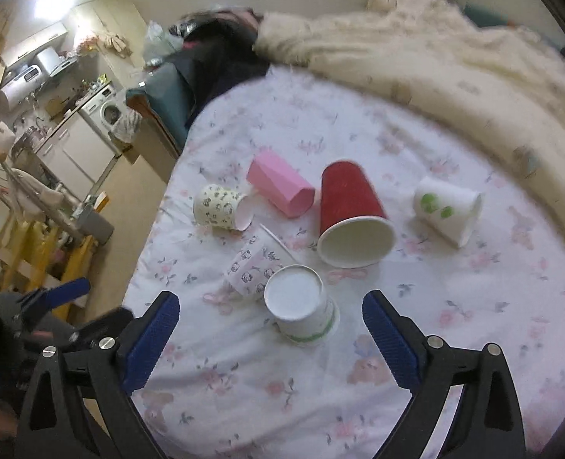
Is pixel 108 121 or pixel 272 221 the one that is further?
pixel 108 121

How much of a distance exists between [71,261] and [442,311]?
172.9 centimetres

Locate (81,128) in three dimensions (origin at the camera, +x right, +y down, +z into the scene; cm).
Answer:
(-210.6, -107.7, 166.5)

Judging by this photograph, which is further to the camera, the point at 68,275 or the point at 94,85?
the point at 94,85

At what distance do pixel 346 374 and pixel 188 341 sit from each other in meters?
0.193

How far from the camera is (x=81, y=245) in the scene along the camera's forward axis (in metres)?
1.107

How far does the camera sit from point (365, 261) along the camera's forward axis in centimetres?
26.5

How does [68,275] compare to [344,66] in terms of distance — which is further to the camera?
[68,275]

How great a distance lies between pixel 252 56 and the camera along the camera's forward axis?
88.3 cm

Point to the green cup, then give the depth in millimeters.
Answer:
(303, 310), 186 millimeters

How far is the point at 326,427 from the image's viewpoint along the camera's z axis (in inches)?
6.58

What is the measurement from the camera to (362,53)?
1.525 ft

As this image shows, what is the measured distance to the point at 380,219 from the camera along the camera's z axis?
212mm

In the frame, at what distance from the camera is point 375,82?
0.421m

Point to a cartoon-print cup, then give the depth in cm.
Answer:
[253, 270], 24.8 cm

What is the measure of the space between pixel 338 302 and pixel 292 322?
3.45 inches

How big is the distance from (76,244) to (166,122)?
1264mm

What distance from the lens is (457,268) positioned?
0.225 m

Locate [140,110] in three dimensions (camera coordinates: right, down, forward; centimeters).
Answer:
(-35.8, -30.5, 47.4)

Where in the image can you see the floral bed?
[486, 305]
